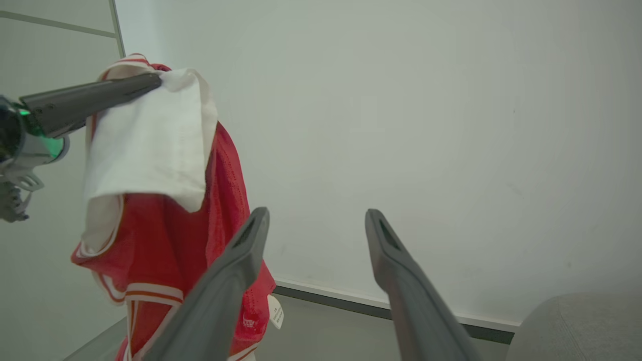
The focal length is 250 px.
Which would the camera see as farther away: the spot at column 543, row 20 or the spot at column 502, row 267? The spot at column 502, row 267
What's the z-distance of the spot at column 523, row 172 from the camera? 50.8 centimetres
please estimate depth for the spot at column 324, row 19 57.0 centimetres
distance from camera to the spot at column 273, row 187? 78.9 centimetres
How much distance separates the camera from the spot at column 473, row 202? 56.8 centimetres
